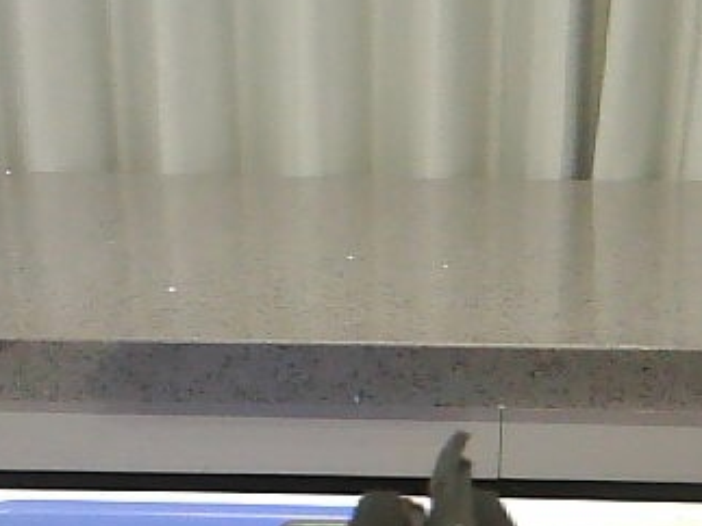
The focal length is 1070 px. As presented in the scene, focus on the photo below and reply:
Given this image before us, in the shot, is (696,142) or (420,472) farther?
(696,142)

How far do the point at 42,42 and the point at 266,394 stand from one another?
0.58 meters

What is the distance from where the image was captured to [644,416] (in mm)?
579

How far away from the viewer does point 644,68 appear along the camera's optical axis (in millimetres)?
976

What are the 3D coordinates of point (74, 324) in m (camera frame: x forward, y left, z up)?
(0.610, 0.153, -0.035)

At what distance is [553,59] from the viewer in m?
0.99

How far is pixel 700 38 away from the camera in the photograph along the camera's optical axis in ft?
3.16

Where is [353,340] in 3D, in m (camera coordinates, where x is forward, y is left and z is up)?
(0.581, -0.001, -0.042)

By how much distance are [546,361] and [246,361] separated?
0.16 meters

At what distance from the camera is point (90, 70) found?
104.9cm

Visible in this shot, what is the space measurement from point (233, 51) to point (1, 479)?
52.8cm

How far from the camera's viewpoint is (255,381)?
1.932 ft

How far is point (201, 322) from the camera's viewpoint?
2.009 ft

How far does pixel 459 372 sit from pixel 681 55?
0.52 m

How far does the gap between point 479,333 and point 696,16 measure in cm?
51.3

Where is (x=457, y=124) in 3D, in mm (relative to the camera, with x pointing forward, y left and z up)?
(1006, -100, 129)

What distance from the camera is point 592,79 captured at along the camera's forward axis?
0.99 meters

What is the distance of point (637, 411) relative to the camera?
1.901 ft

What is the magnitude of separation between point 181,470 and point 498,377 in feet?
0.62
